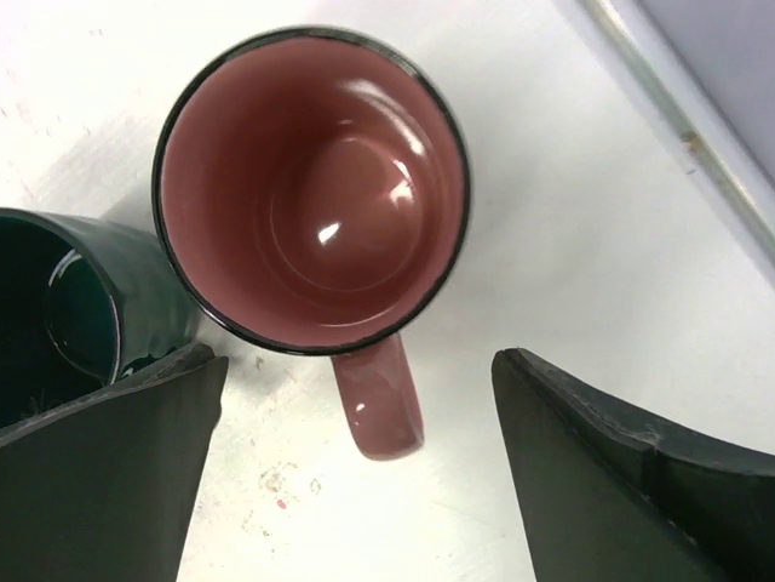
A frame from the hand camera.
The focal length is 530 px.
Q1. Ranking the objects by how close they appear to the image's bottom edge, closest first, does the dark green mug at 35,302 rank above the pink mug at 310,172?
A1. yes

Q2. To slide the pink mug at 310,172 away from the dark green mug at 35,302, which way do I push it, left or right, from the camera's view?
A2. right

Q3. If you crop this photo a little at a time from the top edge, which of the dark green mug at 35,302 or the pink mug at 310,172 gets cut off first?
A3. the pink mug

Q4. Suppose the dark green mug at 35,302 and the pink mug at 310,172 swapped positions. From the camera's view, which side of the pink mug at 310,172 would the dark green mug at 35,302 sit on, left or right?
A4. right

